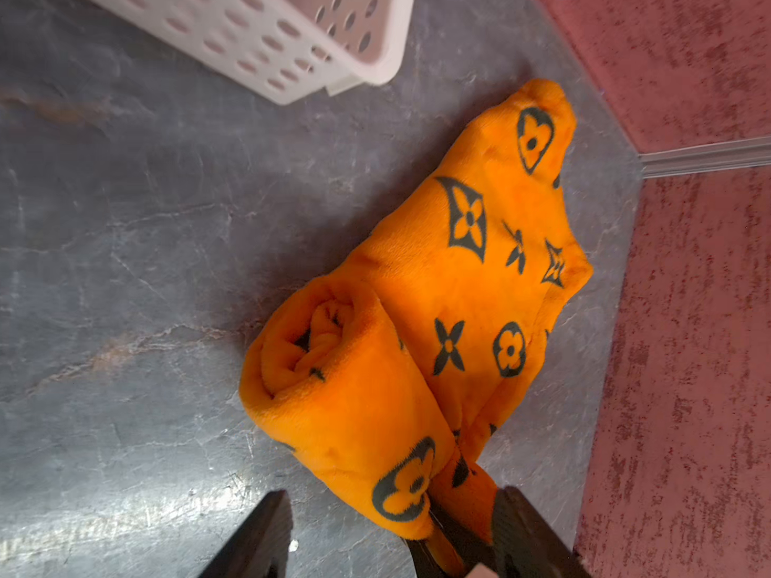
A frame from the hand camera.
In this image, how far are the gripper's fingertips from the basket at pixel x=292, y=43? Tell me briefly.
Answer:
approx 162 millimeters
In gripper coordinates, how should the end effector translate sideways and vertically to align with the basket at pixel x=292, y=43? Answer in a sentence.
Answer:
Move the gripper 40 millimeters to the left and 112 millimeters up.
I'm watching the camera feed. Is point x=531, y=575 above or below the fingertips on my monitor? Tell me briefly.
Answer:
In the photo, point x=531, y=575 is below the fingertips.
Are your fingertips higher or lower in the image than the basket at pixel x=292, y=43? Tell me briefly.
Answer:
In the image, the fingertips appear lower than the basket at pixel x=292, y=43.
